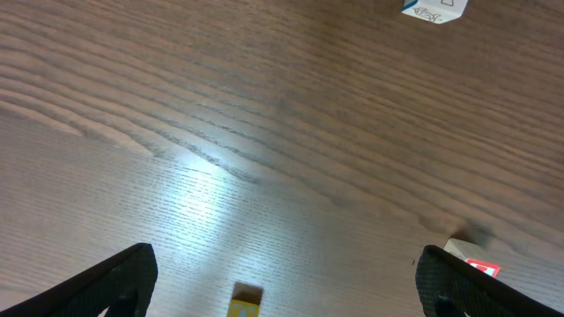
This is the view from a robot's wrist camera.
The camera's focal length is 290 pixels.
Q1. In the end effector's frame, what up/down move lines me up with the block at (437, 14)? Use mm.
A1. up: 75

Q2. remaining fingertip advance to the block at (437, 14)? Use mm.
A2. 142

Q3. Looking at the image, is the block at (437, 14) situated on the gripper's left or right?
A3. right

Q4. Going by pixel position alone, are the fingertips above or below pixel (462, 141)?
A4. below

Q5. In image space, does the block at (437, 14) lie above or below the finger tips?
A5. above

